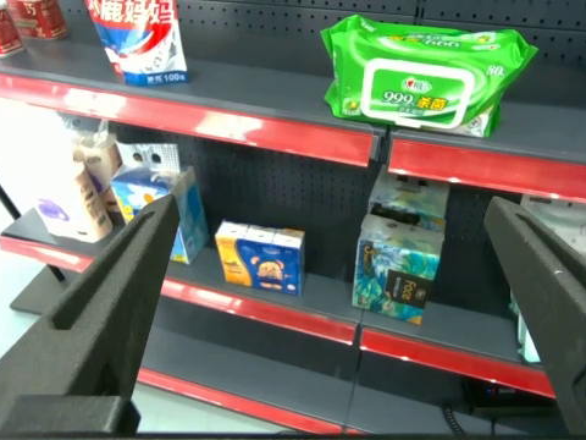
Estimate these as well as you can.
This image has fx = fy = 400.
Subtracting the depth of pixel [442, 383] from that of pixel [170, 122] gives -43.1 cm.
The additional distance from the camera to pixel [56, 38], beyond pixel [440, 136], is 26.1 cm.
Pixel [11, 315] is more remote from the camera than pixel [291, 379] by 28.6 cm.
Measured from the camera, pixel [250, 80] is 58.2 cm away.
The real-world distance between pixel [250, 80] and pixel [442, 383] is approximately 84.7 cm.
